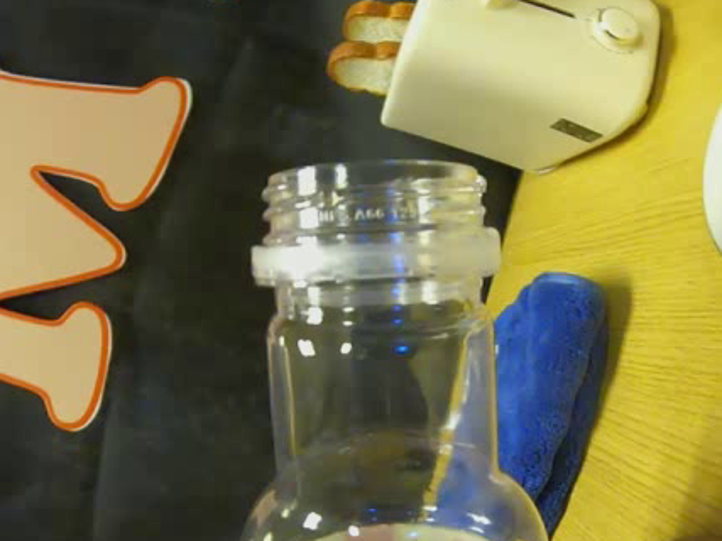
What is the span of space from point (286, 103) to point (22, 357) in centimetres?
41.2

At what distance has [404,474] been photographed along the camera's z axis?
0.268ft

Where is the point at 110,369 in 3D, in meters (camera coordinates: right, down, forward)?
(-0.261, 0.107, 0.509)

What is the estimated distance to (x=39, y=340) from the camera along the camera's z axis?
1.596ft

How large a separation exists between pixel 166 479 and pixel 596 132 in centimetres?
56.2

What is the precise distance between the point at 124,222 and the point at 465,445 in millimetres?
509

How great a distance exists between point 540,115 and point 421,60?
10.2cm

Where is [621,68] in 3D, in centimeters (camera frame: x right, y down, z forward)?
(17.6, -16.8, 32.5)

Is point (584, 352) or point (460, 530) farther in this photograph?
point (584, 352)

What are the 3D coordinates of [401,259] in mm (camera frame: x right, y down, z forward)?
(6, -2, 81)

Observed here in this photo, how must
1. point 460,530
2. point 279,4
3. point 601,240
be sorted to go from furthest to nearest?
point 279,4 > point 601,240 > point 460,530

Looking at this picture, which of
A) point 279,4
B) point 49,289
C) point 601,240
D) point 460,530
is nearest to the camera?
point 460,530

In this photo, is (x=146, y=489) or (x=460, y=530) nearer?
(x=460, y=530)

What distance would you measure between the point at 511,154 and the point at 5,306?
537 millimetres

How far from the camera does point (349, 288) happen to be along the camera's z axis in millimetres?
81

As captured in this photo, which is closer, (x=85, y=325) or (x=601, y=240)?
(x=601, y=240)

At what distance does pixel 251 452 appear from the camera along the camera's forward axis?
540 millimetres

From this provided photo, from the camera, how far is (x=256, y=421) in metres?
0.543

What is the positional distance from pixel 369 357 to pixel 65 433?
22.01 inches

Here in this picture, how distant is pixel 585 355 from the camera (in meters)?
0.340

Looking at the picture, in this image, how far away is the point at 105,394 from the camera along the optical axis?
20.01 inches

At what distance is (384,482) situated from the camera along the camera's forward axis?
8.1cm

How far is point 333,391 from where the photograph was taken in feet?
0.272
